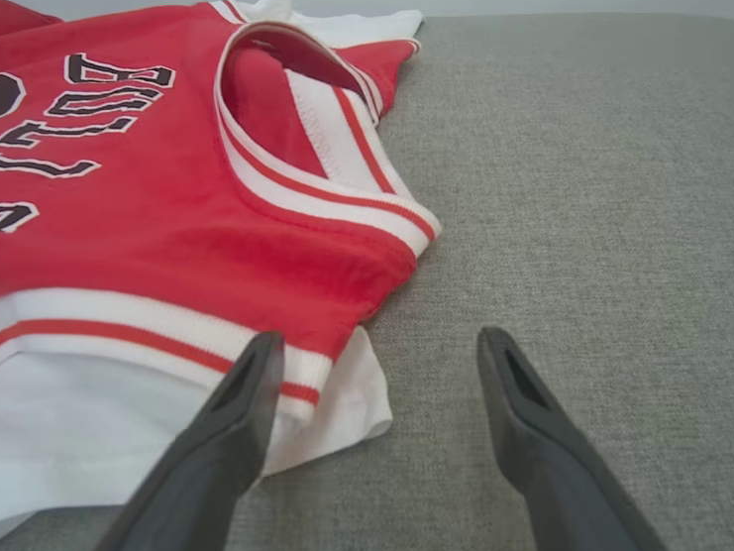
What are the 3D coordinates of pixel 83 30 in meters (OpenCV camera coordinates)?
(-0.161, -0.139, 0.286)

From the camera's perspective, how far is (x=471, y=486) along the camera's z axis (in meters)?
0.12

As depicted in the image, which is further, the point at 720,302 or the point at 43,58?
the point at 43,58

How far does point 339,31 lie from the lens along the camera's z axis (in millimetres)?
301

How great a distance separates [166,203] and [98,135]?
65 mm

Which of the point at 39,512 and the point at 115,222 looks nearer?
the point at 39,512

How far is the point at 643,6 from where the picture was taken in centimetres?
47.9

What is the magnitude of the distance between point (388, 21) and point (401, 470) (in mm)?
289

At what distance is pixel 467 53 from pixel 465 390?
22.1 cm

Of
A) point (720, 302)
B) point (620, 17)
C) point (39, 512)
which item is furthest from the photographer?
point (620, 17)

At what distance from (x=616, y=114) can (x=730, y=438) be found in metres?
0.16

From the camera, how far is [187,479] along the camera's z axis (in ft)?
0.23

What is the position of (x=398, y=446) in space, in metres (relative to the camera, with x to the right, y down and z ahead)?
(0.008, 0.045, 0.127)

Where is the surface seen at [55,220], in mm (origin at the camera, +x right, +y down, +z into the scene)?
(-109, -19, 176)

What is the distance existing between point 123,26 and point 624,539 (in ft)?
1.13

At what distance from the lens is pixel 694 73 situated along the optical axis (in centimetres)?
26.1

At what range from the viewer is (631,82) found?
25.0 centimetres

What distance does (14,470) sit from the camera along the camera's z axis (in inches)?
4.71

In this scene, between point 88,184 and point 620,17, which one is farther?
point 620,17

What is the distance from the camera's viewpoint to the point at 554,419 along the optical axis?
78 millimetres

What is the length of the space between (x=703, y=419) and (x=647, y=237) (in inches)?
2.66

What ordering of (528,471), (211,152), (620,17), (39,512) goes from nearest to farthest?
(528,471)
(39,512)
(211,152)
(620,17)

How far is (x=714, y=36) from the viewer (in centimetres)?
31.2
